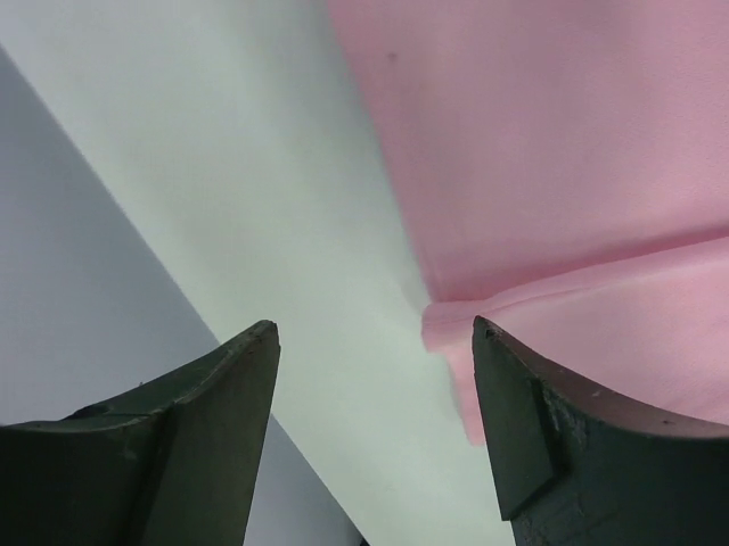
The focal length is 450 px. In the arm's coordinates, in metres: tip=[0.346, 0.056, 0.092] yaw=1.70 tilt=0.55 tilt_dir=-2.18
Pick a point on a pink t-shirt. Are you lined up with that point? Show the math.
Pink t-shirt: at (547, 159)
Going straight down, the gripper lands at: (438, 245)
Gap right in the image ≈ 0.041 m
Gap up in the image ≈ 0.044 m
Image right, in the arm's axes = (cos(yaw), sin(yaw)) = (cos(1.70), sin(1.70)) = (-0.129, 0.992)
Image up, in the arm's axes = (-sin(yaw), cos(yaw)) = (-0.992, -0.129)
Move = gap right * image right + gap up * image up = 0.041 * (-0.129, 0.992) + 0.044 * (-0.992, -0.129) = (-0.049, 0.035) m
Goal = tip + move = (0.346, 0.056) + (-0.049, 0.035) = (0.297, 0.091) m
Distance to move = sqrt((-0.049)^2 + 0.035^2) = 0.060 m
Lined up (within 0.02 m)? 0.060 >= 0.02, so no
